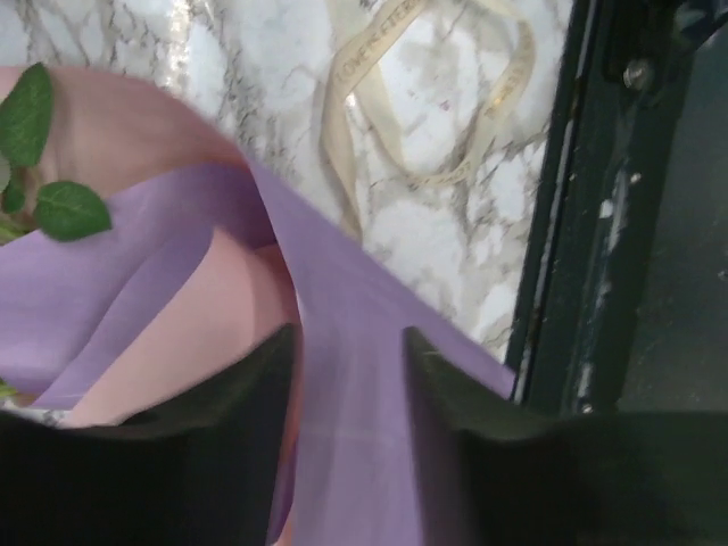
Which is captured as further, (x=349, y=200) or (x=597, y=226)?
(x=597, y=226)

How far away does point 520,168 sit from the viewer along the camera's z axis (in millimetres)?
395

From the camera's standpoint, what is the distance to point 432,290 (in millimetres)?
378

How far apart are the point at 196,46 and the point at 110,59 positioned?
52 millimetres

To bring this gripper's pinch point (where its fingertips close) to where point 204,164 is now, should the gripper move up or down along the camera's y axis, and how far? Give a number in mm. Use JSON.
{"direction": "up", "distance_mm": 87}

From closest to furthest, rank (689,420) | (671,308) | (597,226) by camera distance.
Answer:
(689,420) < (597,226) < (671,308)

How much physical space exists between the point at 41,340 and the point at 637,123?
0.519 metres

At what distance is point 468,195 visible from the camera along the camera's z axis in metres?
0.379

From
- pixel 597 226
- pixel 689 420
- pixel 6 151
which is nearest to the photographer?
pixel 689 420

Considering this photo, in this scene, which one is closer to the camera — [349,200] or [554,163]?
[349,200]

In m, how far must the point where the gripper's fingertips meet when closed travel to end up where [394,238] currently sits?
0.218

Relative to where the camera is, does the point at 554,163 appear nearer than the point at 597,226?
Yes

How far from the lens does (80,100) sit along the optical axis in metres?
0.238

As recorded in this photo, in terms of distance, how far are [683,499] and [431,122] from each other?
1.168ft

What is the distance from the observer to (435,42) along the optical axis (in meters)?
0.350

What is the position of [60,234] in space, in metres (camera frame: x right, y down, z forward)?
(-0.157, -0.022, 0.226)

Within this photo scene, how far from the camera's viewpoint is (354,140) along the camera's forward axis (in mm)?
337

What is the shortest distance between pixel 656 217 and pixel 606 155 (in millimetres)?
95

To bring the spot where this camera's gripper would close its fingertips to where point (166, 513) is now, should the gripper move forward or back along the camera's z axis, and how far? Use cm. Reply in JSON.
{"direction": "back", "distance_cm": 8.1}

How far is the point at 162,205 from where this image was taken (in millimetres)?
253

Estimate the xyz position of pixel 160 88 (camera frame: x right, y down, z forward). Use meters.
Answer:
(-0.133, -0.123, 0.285)

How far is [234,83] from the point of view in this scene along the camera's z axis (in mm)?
302

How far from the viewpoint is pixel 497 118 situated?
37.7cm

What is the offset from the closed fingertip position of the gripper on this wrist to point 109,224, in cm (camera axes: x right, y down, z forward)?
(-12.8, -4.7, 8.2)

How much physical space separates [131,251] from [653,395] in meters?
0.537

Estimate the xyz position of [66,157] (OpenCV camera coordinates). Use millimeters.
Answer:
(-165, -67, 242)

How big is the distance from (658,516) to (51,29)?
352mm
